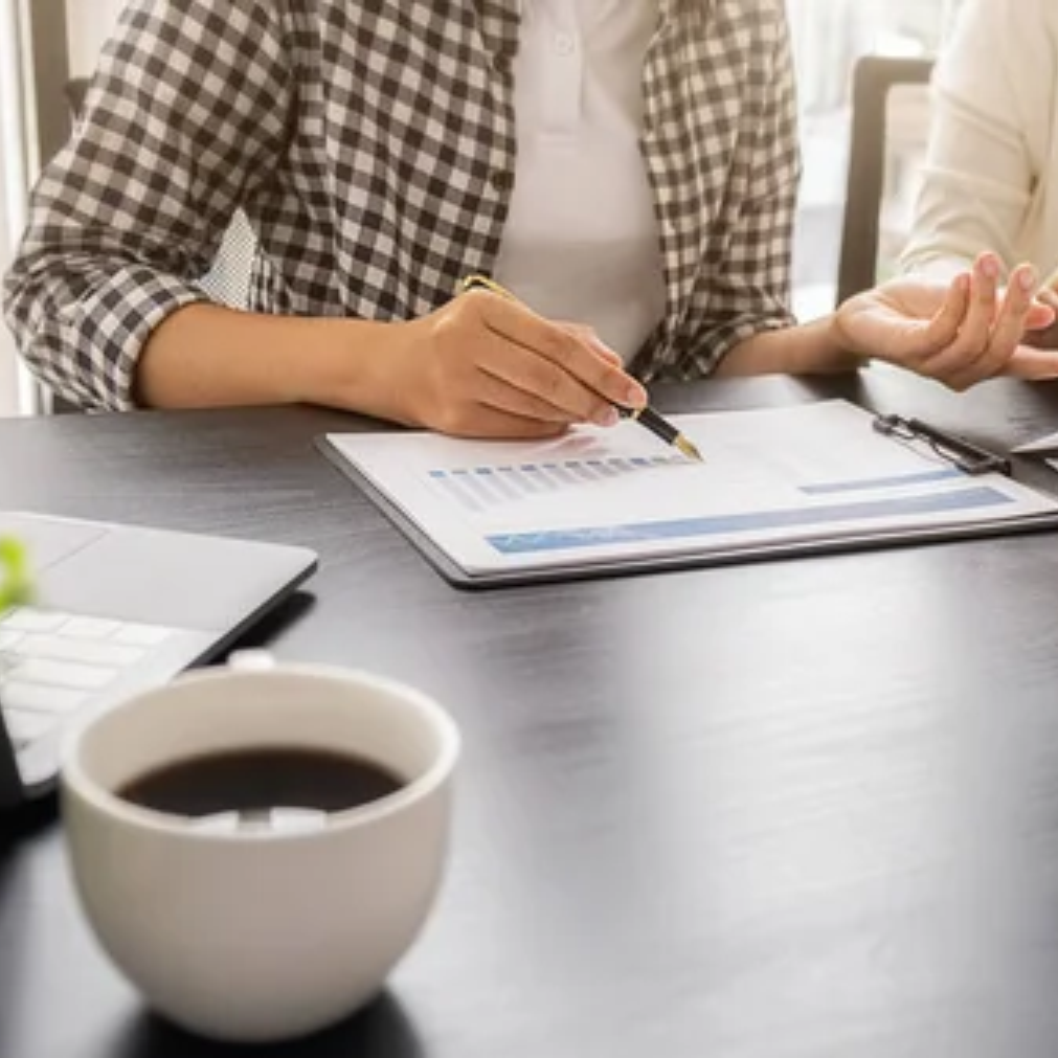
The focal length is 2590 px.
viewer distance to the white coffee mug: 0.650 m
lens-to-white paper document at pixel <679, 491> distance: 1.028 m
measured distance the white paper document at pixel <679, 491> to the white coffee mug at pixel <274, 880>: 0.402 m
nearer to lens (the black pen at pixel <620, 409> / the spot at <284, 193>): the black pen at pixel <620, 409>
closest to lens, the spot at <403, 117> or the spot at <1018, 842>: the spot at <1018, 842>
estimated depth of the spot at <642, 321>: 1.385 m
